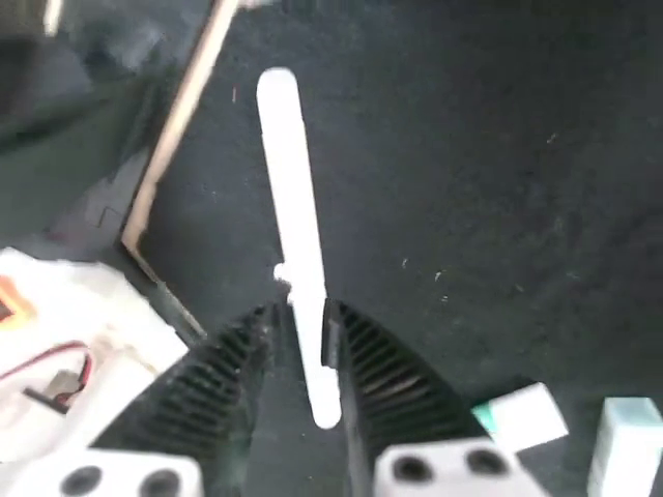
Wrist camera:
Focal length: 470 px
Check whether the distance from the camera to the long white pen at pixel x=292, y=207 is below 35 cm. Yep
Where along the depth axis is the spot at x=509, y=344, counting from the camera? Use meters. Approx. 0.182 m
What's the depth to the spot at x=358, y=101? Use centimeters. Approx. 14.0 cm
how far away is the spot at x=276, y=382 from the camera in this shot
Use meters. Approx. 0.201 m
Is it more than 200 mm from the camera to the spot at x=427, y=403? Nope
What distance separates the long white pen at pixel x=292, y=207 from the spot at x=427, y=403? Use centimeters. Approx. 8.5 cm
